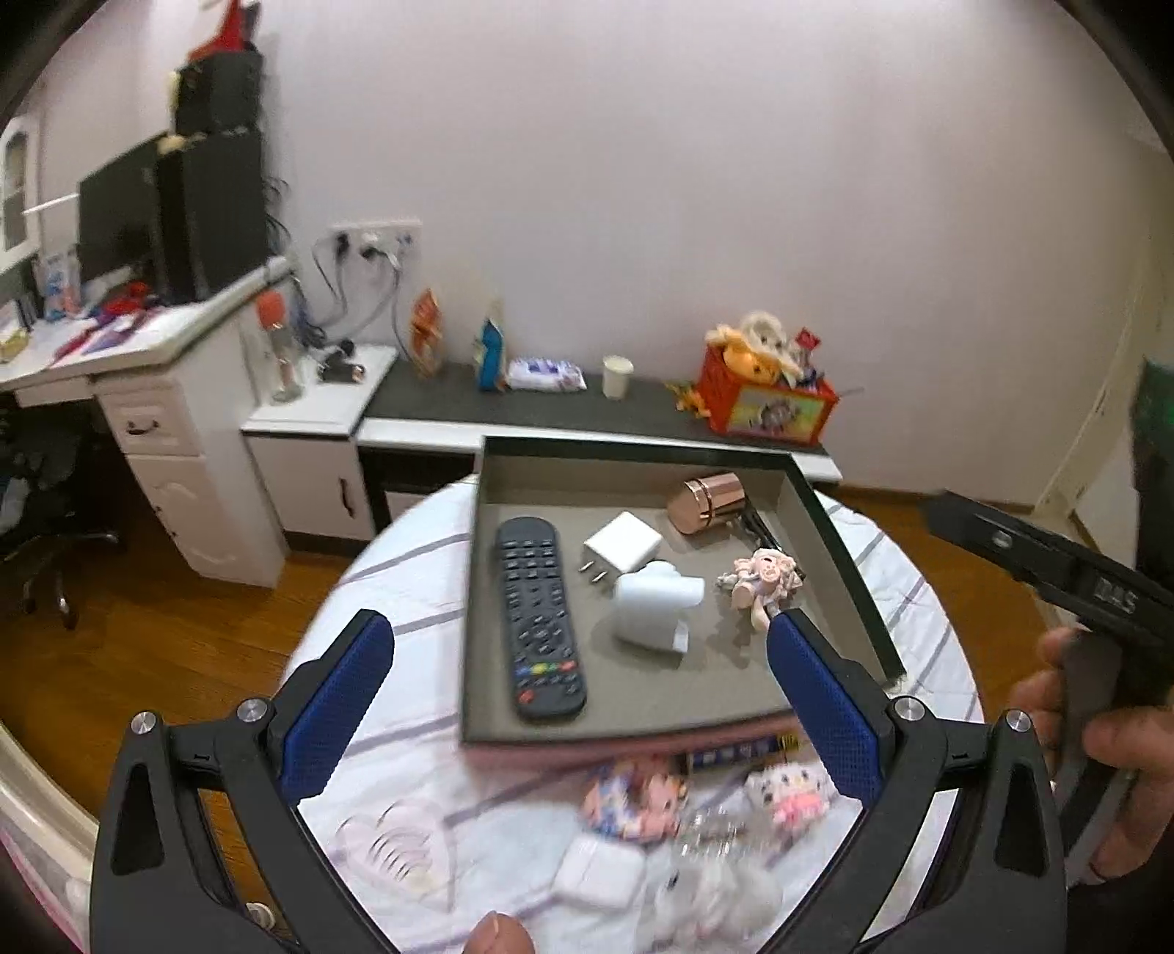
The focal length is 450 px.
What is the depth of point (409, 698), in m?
0.242
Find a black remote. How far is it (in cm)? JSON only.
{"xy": [540, 613], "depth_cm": 28.7}
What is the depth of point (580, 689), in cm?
25.3
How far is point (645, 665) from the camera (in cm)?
28.2
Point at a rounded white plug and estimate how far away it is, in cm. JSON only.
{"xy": [657, 605], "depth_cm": 26.7}
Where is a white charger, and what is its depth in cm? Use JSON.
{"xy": [624, 547], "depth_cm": 32.8}
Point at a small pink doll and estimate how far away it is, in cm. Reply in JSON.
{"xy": [764, 576], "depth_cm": 27.7}
